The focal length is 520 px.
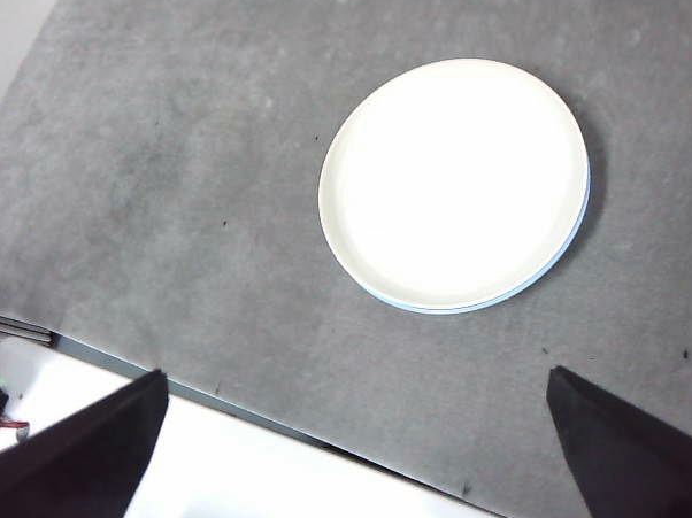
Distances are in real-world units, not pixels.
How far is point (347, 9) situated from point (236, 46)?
0.135m

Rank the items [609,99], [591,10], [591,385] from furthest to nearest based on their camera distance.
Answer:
[591,10]
[609,99]
[591,385]

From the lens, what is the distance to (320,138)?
492mm

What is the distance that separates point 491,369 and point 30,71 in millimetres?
747

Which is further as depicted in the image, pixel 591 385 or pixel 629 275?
pixel 629 275

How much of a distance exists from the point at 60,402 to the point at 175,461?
0.156 metres

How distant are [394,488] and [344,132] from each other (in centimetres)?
28.9

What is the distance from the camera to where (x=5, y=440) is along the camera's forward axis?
522 mm

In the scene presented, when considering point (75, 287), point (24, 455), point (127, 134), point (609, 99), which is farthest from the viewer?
point (127, 134)

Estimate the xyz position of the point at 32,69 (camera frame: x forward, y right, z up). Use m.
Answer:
(0.741, -0.440, 0.267)

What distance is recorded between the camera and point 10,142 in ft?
2.291

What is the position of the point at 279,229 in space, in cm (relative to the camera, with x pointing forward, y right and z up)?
(47.4, -6.0, 2.7)

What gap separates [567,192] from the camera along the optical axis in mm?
366

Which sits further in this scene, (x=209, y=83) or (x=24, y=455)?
(x=209, y=83)

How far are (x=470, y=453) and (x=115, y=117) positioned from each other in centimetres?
54.3

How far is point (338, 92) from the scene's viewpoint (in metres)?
0.501

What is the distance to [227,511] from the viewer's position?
0.402m

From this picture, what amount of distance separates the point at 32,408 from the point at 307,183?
35.4cm

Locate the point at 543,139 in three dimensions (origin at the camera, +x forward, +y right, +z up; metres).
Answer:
(0.389, 0.148, 0.090)

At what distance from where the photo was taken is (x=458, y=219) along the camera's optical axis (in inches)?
15.84

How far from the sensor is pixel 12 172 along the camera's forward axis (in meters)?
0.674

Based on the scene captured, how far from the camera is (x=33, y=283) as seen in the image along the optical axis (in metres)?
0.585

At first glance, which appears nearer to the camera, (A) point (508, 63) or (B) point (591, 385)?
(B) point (591, 385)
